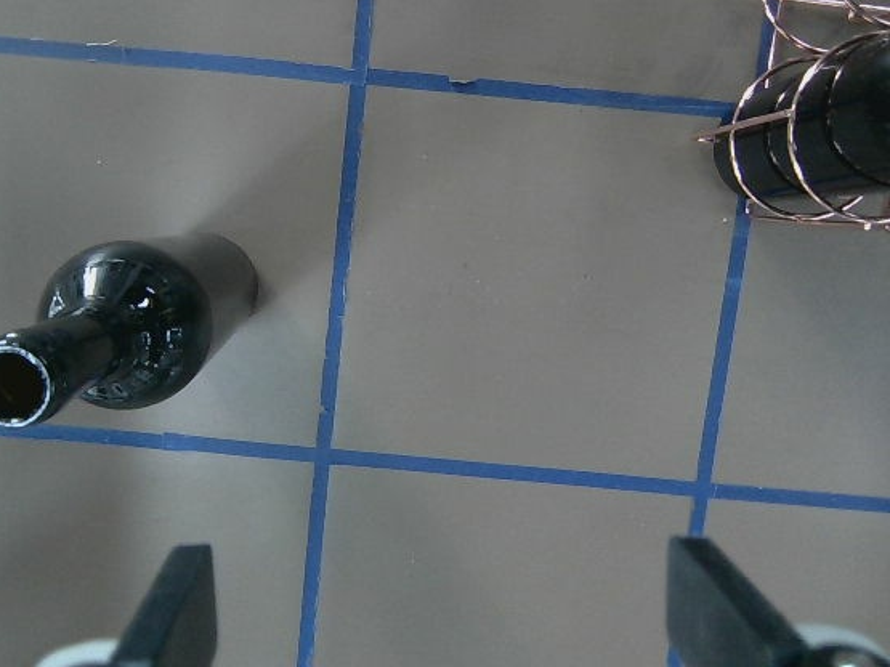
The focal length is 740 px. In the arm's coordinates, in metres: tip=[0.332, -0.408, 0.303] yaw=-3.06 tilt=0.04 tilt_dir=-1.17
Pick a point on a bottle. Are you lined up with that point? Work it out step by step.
Bottle: at (132, 313)
Where the gripper would land: (407, 346)
Gap right in the picture ≈ -0.110 m
Gap up in the picture ≈ 0.041 m
Picture right, in the arm's axes = (cos(yaw), sin(yaw)) = (cos(-3.06), sin(-3.06)) = (-0.997, -0.082)
Picture up, in the arm's axes = (-sin(yaw), cos(yaw)) = (0.082, -0.997)
Move = gap right × picture right + gap up × picture up = -0.110 × (-0.997, -0.082) + 0.041 × (0.082, -0.997) = (0.113, -0.032) m
Goal = tip + move = (0.332, -0.408) + (0.113, -0.032) = (0.445, -0.440) m
Distance to move = √(0.113² + (-0.032)²) = 0.117 m
Lined up (within 0.02 m)? 0.117 ≥ 0.02, so no
